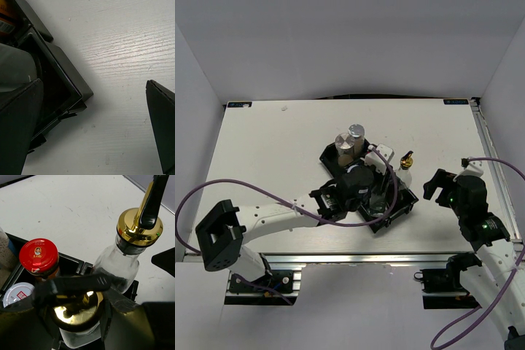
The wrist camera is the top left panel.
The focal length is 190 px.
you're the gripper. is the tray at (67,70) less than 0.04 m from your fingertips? no
